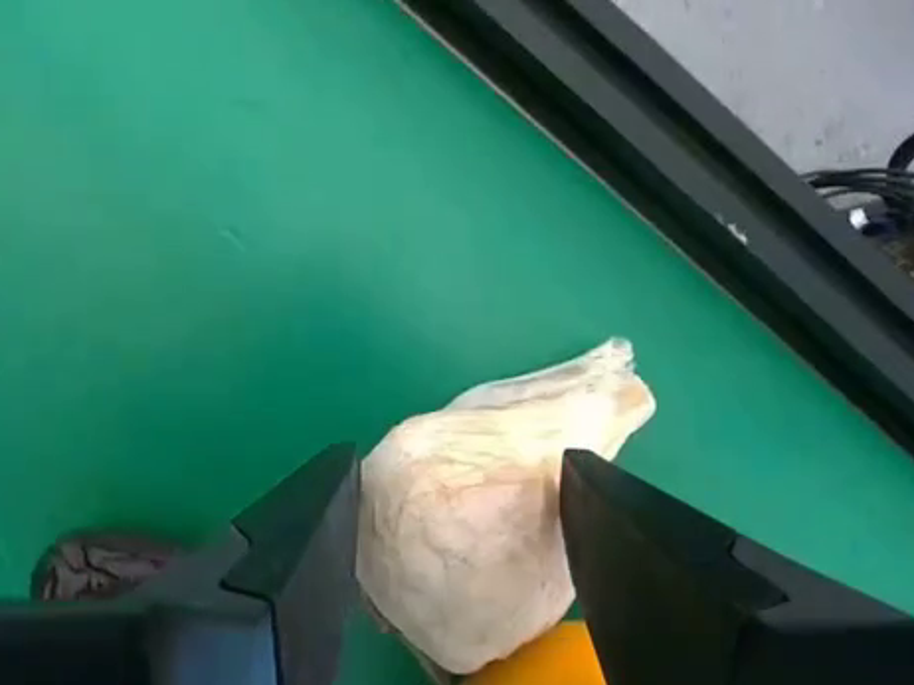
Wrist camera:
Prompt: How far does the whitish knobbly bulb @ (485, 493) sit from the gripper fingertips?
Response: 0.7 cm

